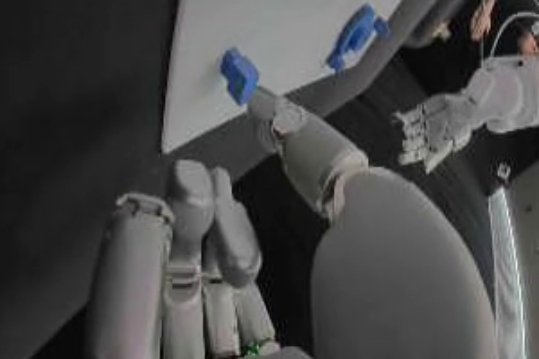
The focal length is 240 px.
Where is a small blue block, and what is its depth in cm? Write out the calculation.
Position in the image: (238, 76)
Edges: (227, 86), (250, 63)
Size in the image = sqrt((250 - 227)^2 + (86 - 63)^2) = 33 px
Actual size: about 1.8 cm
Depth = focal length * actual size / size in the image = 240 * 1.8 / 33 = 13.1 cm
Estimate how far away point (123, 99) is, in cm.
10.8
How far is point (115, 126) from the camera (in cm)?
11.7
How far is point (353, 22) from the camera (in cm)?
23.7
